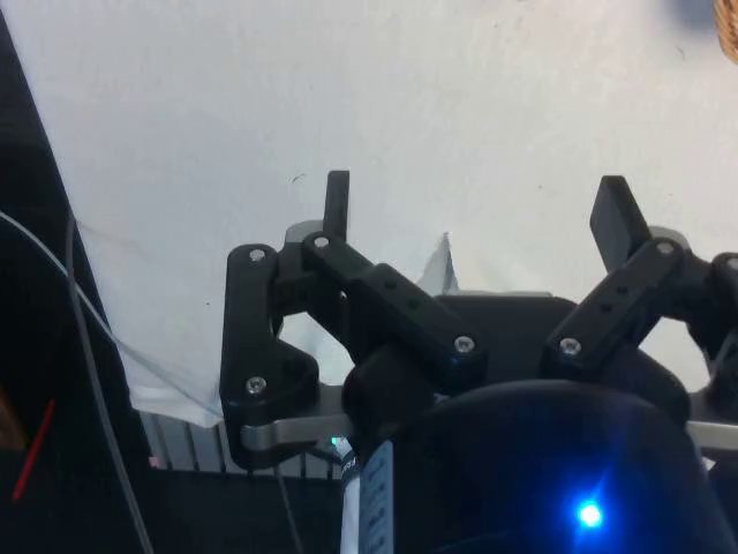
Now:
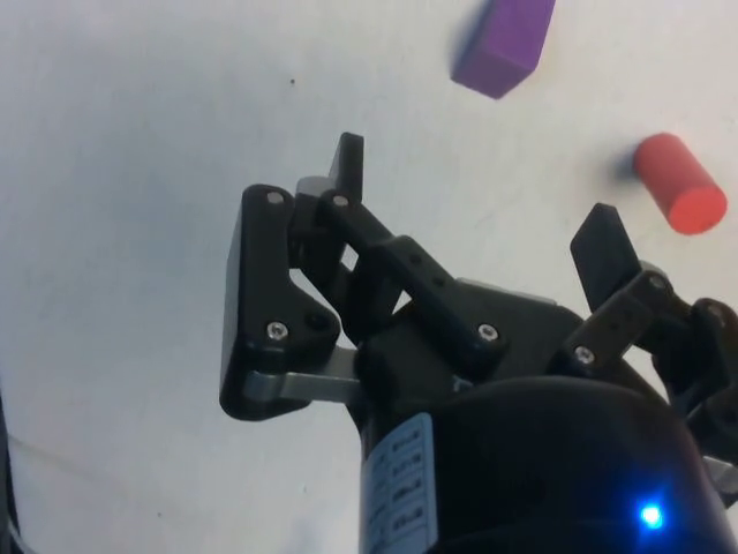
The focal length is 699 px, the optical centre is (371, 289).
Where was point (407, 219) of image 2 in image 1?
[330, 27]
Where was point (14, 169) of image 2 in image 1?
[40, 27]
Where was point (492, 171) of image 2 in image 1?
out of view
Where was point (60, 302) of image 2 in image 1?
[95, 132]
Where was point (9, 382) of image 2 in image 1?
[75, 203]
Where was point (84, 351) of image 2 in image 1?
[121, 171]
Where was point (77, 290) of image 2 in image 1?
[105, 120]
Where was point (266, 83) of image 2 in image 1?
out of view
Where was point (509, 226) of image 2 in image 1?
[410, 22]
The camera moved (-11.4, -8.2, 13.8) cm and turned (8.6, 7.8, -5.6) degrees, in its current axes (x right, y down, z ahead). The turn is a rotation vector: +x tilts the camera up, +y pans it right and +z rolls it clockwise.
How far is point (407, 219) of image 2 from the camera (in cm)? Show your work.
Same point in image 1: (330, 27)
Lens distortion: small
Without the rotation = (330, 27) rotated by (-8.6, -7.8, 5.6) degrees = (257, 131)
Shift in x = 257 − 407 = -150 px
Pixels from centre = 257 − 371 = -114 px
Depth = (focal length × move right − pixels from centre × move ahead) / shift = (699 × (-11.4) − (-114) × 13.8) / (-150) = (-7968.6 − (-1573.2)) / (-150) = -6395.4 / (-150) = 42.6 cm
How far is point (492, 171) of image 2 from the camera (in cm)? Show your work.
Same point in image 1: out of view, so can't triangulate
Estimated depth ≈ 40.3 cm
